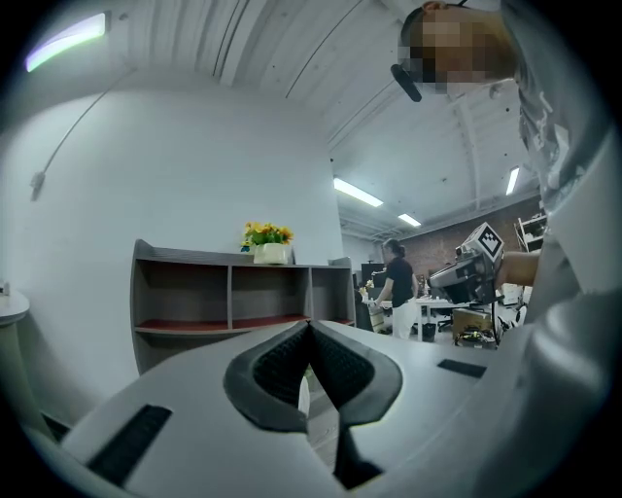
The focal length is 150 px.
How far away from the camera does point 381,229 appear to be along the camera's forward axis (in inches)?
177.88

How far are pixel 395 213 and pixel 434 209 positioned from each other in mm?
1236

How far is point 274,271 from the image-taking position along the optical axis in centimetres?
63.8

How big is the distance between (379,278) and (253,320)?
9.370 ft

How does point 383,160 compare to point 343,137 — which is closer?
point 343,137

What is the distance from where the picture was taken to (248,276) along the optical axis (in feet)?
1.88

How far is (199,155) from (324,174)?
0.79 meters

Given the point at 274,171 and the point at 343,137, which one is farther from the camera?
the point at 343,137

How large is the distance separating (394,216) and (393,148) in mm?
2520

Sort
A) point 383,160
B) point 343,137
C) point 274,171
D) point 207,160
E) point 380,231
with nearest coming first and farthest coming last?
point 207,160, point 274,171, point 343,137, point 383,160, point 380,231

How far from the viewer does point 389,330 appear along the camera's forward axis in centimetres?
271.1

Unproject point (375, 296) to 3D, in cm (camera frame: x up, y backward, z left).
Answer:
(-96.8, -275.0, -131.5)

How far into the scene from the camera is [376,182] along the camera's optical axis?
8.308ft

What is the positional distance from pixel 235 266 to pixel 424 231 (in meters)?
5.56

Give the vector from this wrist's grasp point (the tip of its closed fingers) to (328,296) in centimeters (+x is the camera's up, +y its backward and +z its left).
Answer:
(-20.4, -65.5, -8.6)

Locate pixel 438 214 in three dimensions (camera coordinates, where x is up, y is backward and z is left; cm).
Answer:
(105.9, -365.1, -398.6)

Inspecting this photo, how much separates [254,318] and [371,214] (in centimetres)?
396.9

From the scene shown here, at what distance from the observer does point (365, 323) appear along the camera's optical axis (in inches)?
48.51

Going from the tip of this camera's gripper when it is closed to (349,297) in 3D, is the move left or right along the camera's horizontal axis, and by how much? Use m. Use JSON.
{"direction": "right", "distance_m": 0.190}

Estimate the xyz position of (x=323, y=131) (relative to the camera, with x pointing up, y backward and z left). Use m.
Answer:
(1.102, -1.168, -0.118)

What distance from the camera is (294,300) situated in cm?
66.0

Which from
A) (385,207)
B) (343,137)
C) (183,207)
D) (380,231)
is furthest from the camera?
(380,231)

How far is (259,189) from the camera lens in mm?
687

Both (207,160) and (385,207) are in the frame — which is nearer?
(207,160)

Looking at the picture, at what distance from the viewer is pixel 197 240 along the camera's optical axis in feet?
1.61

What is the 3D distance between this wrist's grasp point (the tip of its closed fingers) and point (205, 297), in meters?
0.55

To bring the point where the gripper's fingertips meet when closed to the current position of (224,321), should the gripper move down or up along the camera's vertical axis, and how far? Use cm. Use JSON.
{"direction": "down", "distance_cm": 21.7}
